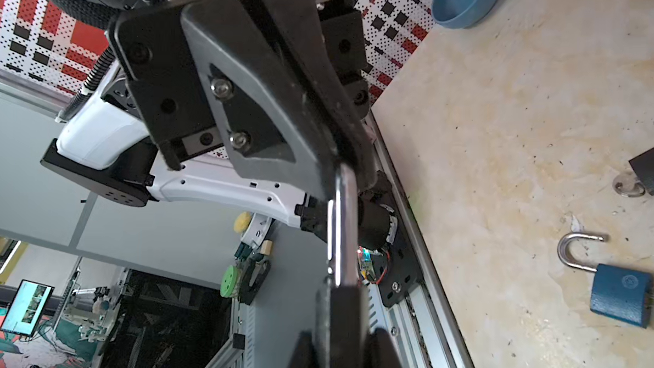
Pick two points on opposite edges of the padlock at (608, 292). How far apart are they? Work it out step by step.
Physical span ~ 4.0 cm
Edge pixels: (594, 312), (627, 268)
Apparent span = sqrt((627 - 594)**2 + (312 - 268)**2) = 55 px
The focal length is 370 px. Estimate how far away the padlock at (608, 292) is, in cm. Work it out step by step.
Depth = focal length * physical span / apparent span = 370 * 4.0 / 55 = 26.9 cm
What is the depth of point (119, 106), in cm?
31.2
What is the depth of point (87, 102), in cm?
37.0
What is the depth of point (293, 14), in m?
0.125
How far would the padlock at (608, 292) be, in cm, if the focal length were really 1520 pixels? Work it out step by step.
Depth = focal length * physical span / apparent span = 1520 * 4.0 / 55 = 110.5 cm
